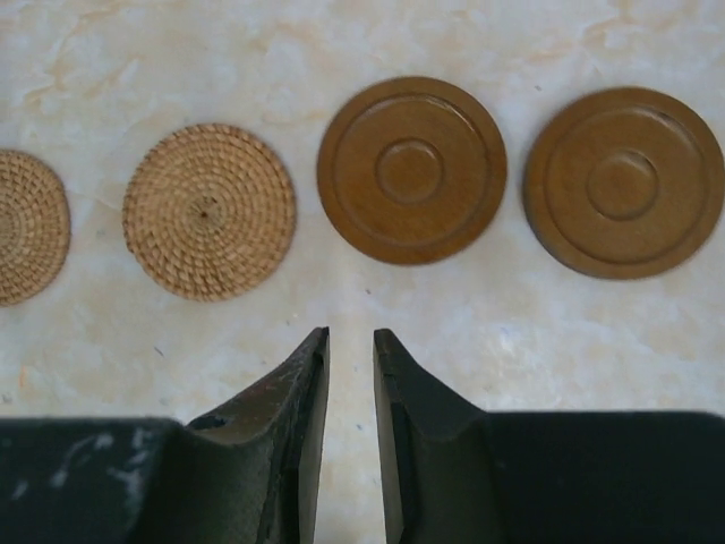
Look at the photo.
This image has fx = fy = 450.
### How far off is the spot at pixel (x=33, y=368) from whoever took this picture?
0.279 m

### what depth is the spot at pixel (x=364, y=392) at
0.265 m

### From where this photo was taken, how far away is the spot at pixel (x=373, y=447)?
0.265 m

